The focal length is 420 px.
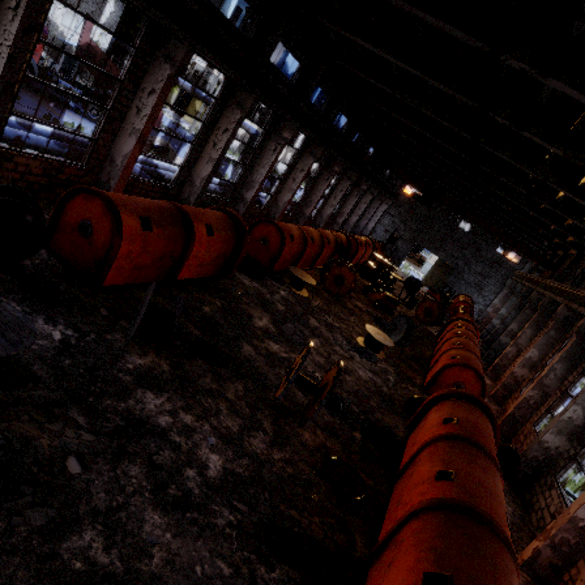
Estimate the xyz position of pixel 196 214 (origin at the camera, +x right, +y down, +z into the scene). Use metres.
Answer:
(-3.13, -2.56, 13.78)

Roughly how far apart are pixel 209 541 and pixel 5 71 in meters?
10.9

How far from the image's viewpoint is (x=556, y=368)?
17697 mm

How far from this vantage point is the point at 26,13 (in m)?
9.41

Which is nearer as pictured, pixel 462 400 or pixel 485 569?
pixel 485 569

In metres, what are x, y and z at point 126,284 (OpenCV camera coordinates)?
(-4.60, -0.25, 11.78)

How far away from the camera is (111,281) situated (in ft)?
36.8

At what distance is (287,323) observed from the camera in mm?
16304

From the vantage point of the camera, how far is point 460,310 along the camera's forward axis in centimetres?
3407

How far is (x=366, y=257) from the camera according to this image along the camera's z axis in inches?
1513

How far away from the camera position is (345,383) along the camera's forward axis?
1434cm

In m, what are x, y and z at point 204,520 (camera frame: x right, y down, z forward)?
(-1.43, 3.71, 6.93)

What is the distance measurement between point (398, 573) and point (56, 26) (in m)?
41.9

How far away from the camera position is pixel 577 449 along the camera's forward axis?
1331 cm

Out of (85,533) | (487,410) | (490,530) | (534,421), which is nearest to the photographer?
(85,533)

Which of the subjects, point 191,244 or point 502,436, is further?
point 502,436

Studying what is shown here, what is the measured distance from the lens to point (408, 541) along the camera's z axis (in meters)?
6.99

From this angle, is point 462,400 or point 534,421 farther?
point 534,421

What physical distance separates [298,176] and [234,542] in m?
22.4

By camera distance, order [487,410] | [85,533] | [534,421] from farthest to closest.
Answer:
[534,421] → [487,410] → [85,533]

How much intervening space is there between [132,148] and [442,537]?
45.5ft

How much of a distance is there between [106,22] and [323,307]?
109ft

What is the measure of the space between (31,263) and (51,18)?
32541mm
